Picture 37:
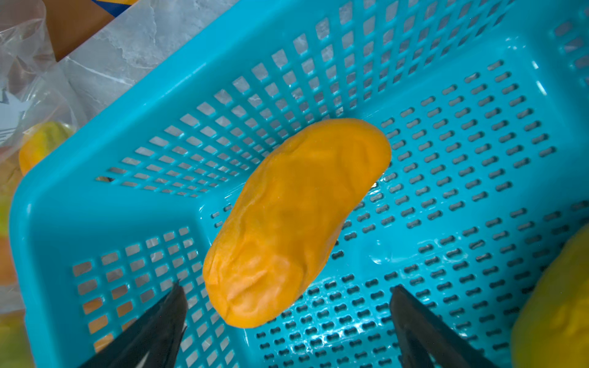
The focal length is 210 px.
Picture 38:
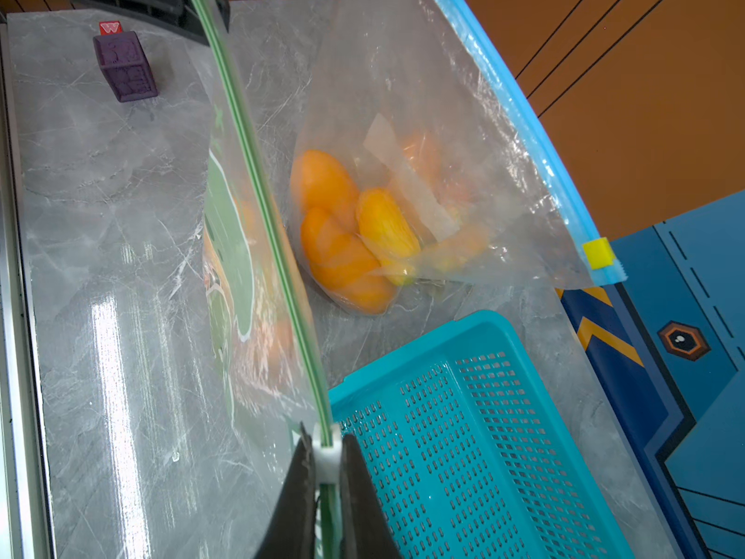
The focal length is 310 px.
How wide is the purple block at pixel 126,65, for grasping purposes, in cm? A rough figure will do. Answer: 6
